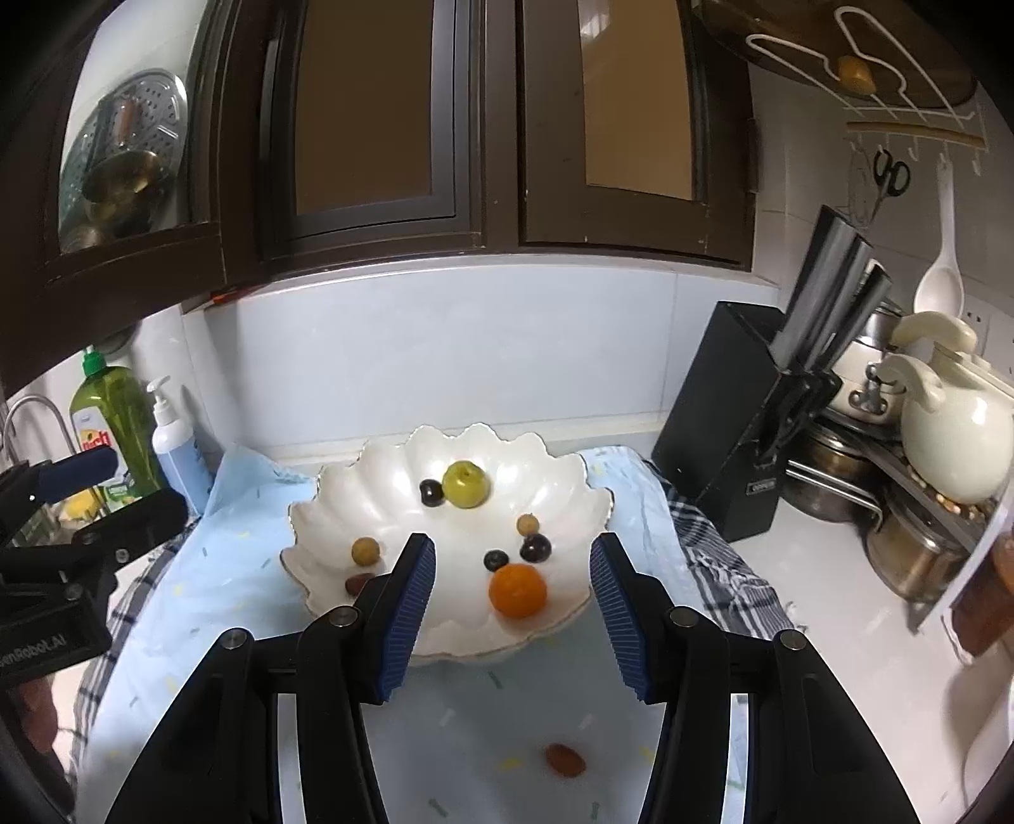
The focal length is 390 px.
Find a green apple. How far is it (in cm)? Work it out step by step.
Location: (466, 485)
Edge pixels: (445, 472), (485, 499)
Size in pixels = sqrt((485 - 445)^2 + (499 - 472)^2) = 48 px
Actual size: about 4.9 cm
Distance from the camera = focal length * actual size / size in pixels = 390 * 4.9 / 48 = 39.8 cm
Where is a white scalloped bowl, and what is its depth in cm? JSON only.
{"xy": [371, 496], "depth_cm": 39.2}
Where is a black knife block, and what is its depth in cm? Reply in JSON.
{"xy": [727, 413], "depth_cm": 32.5}
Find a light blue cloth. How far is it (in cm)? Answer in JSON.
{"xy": [459, 739], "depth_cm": 20.1}
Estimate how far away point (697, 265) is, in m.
0.447
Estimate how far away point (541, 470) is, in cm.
40.2
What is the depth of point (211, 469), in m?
0.402
